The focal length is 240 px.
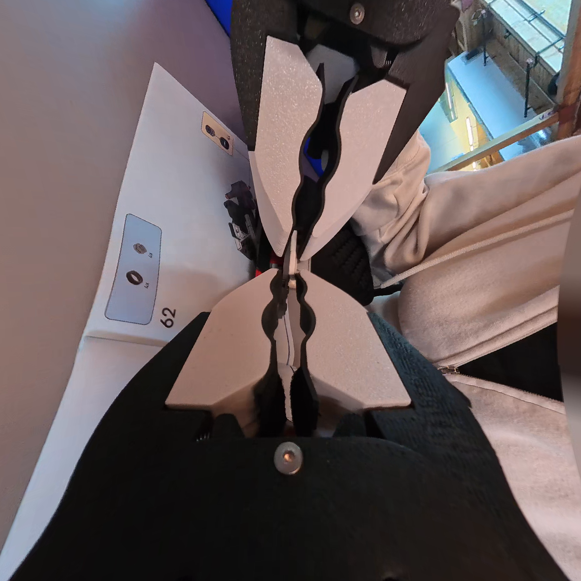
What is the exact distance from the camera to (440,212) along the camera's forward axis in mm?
285

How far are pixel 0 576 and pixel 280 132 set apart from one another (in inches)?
6.62

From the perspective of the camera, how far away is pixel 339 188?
124 mm

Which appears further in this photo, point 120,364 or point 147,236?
point 147,236

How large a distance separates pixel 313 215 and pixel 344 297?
5.6cm

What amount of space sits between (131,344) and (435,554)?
0.11 metres

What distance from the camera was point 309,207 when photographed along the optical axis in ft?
0.80

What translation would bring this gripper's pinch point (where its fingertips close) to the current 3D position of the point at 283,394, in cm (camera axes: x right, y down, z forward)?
(-0.4, 7.7, 1.5)

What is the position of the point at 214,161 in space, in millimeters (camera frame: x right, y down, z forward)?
(-57, -97, 183)

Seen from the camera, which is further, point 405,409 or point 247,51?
point 247,51

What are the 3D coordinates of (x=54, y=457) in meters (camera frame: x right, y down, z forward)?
(-0.074, 0.052, 0.077)

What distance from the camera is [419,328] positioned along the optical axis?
0.25 m

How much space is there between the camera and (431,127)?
4799mm

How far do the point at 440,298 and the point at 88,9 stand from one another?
1.066 ft

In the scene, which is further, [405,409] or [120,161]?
[120,161]

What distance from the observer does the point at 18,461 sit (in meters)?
0.07

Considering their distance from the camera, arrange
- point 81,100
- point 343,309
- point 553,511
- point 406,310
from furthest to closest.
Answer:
point 406,310 > point 553,511 > point 81,100 > point 343,309

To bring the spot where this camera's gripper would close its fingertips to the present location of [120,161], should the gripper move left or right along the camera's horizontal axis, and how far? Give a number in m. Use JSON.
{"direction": "left", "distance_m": 0.087}

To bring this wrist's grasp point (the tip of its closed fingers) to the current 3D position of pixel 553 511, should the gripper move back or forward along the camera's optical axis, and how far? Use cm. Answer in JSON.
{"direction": "forward", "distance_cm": 1.8}

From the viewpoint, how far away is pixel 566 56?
3091 mm

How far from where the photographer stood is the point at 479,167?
180.70 inches

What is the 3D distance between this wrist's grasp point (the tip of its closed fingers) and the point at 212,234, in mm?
59

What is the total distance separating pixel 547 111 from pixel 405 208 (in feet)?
18.26

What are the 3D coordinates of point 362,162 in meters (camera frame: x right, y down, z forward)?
(0.036, -0.063, 0.120)

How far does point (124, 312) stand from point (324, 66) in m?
0.15

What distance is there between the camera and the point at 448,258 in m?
0.25

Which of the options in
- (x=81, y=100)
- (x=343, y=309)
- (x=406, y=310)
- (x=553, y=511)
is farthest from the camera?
(x=406, y=310)
